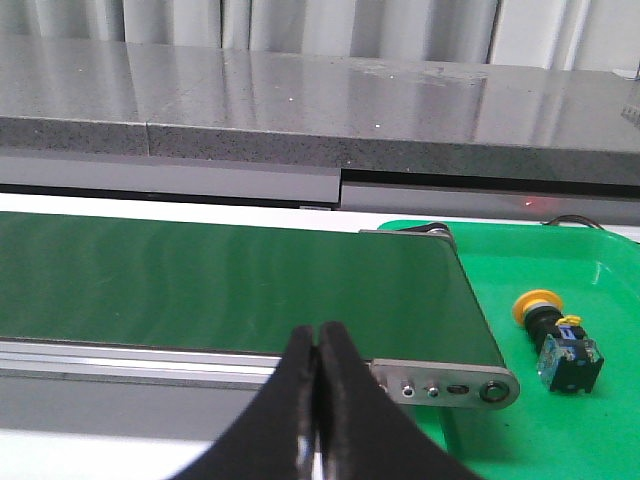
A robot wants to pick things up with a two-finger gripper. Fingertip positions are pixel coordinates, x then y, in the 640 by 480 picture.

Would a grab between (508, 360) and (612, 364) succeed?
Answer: Yes

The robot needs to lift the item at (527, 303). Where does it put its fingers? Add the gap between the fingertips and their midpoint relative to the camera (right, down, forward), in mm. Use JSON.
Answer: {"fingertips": [[502, 337], [605, 359]], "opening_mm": 72, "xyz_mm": [177, 90, 371]}

